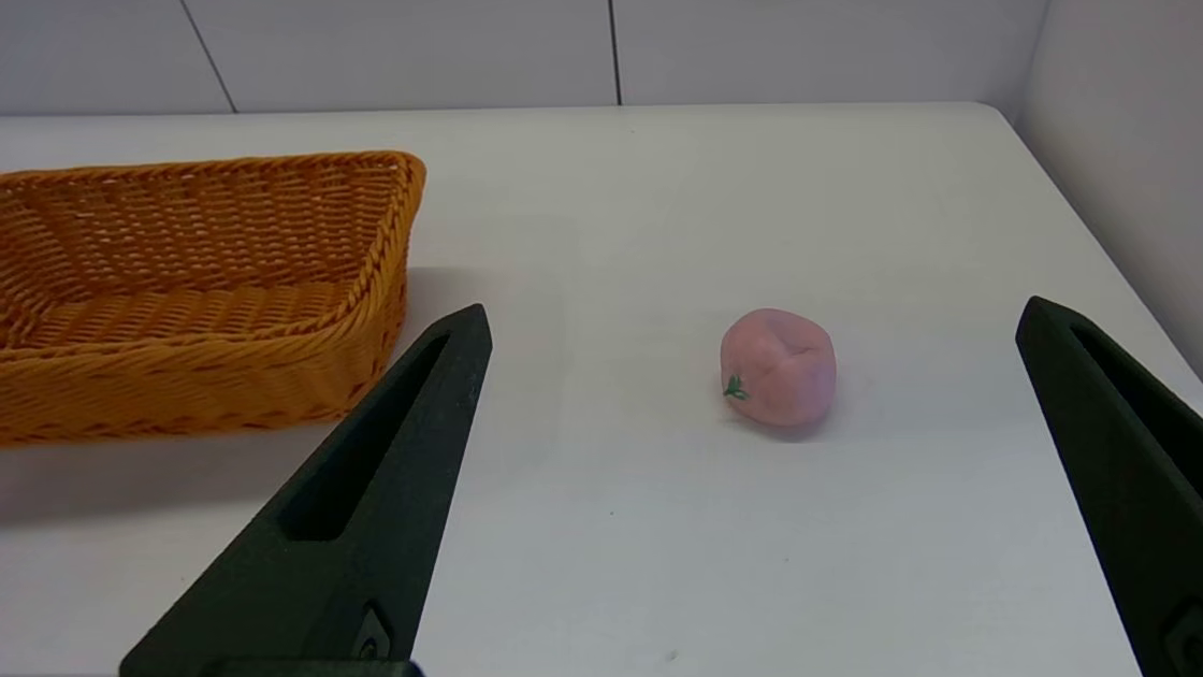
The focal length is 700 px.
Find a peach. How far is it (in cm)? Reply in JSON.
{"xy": [779, 366], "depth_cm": 35.3}
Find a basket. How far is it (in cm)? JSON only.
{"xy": [205, 284], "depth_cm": 47.6}
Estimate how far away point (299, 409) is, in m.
0.373
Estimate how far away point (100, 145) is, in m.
0.637
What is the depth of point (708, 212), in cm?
52.3
